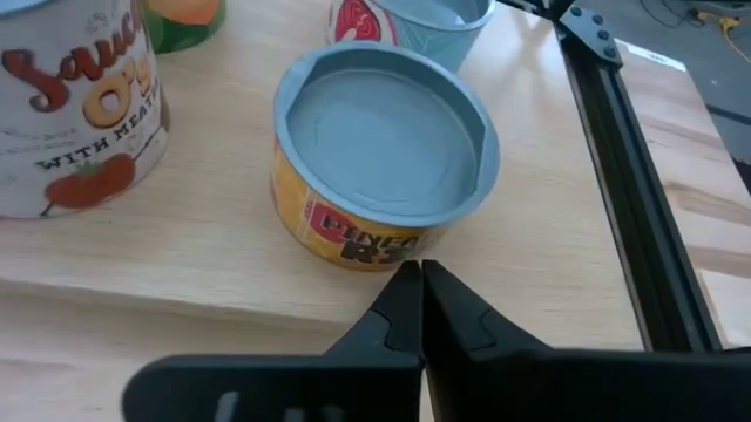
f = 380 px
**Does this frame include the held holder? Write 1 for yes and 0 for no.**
0

**Point to a short yellow-labelled can, then give the depth in cm. Answer NOT_FOUND if you can't see it.**
(381, 158), 10.8 cm

